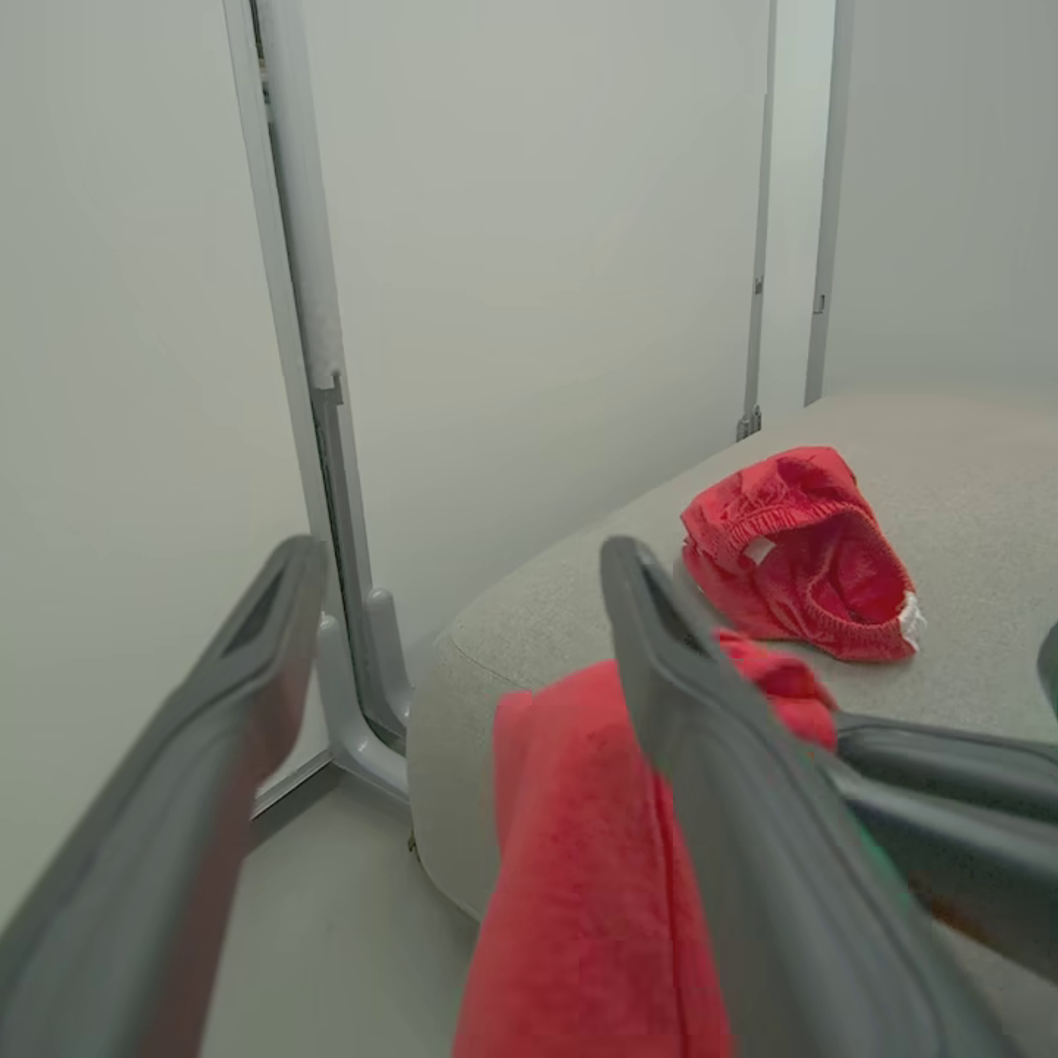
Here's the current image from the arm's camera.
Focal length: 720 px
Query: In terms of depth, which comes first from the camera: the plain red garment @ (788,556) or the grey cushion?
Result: The plain red garment is the nearer one.
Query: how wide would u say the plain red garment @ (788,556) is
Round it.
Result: Probably around 4 in.
